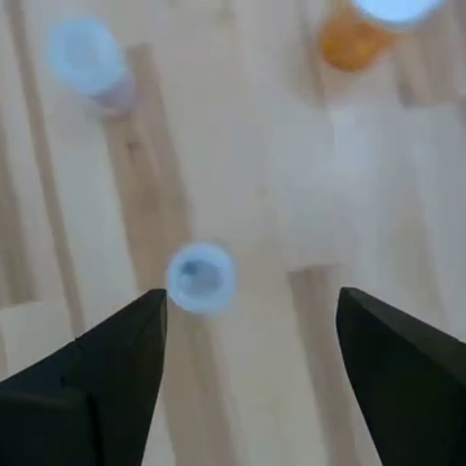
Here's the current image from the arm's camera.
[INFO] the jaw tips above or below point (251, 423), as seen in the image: above
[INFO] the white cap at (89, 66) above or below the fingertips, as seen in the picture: above
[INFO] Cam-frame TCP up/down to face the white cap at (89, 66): up
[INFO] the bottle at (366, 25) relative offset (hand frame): 6 cm to the right, 8 cm up and 13 cm forward
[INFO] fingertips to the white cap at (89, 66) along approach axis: 12 cm
